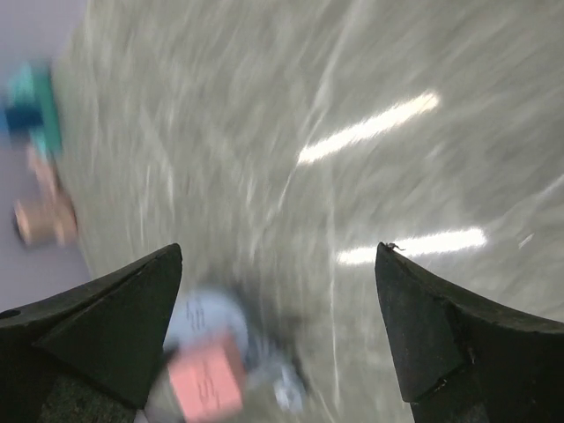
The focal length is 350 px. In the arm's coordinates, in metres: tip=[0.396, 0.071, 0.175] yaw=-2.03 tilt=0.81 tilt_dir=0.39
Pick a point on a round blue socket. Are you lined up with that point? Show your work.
Round blue socket: at (204, 312)
Spot straight below the gripper: (413, 172)
Gap right in the picture: about -0.201 m
Gap up in the picture: about -0.192 m
Picture right, in the arm's axes = (cos(yaw), sin(yaw)) = (cos(-2.03), sin(-2.03)) = (-0.443, -0.896)
Picture up, in the arm's axes = (-sin(yaw), cos(yaw)) = (0.896, -0.443)
Move = gap right * picture right + gap up * picture up = -0.201 * (-0.443, -0.896) + (-0.192) * (0.896, -0.443) = (-0.083, 0.265) m
New position = tip + move = (0.396, 0.071) + (-0.083, 0.265) = (0.313, 0.336) m
Distance to move = sqrt((-0.083)^2 + 0.265^2) = 0.278 m
Lined up (within 0.02 m)? 0.278 >= 0.02, so no
